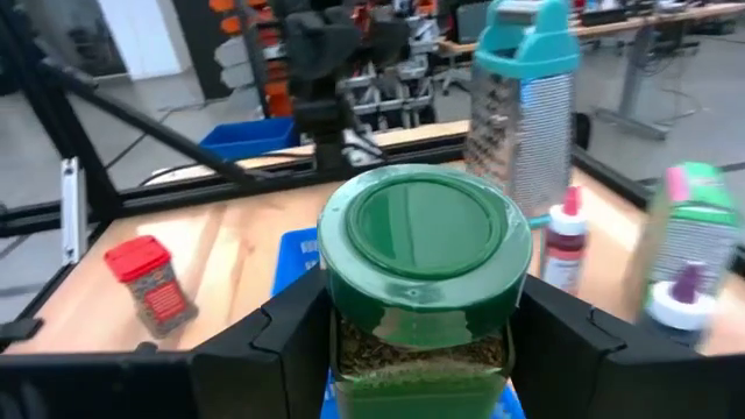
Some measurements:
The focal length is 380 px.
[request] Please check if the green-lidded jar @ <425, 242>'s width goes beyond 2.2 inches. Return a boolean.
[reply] False
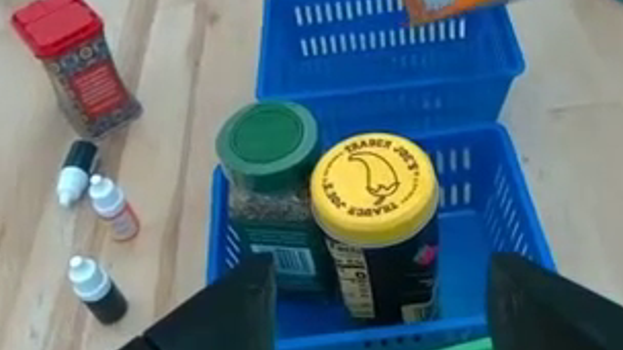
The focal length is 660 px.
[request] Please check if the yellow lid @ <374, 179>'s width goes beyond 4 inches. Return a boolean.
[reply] False
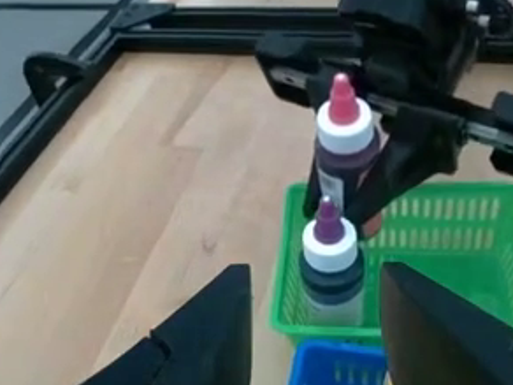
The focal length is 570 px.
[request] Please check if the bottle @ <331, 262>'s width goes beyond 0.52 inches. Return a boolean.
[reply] True
